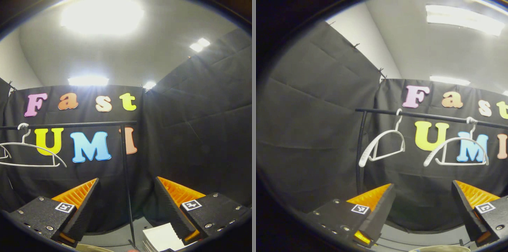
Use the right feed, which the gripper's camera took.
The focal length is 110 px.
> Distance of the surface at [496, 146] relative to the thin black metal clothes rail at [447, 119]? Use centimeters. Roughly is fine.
roughly 85cm
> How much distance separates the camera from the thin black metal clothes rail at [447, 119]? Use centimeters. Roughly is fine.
roughly 36cm
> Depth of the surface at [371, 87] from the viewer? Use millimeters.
roughly 1325mm
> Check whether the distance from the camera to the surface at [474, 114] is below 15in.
nope
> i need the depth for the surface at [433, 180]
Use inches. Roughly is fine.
roughly 31in
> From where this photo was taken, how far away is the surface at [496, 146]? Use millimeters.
roughly 605mm
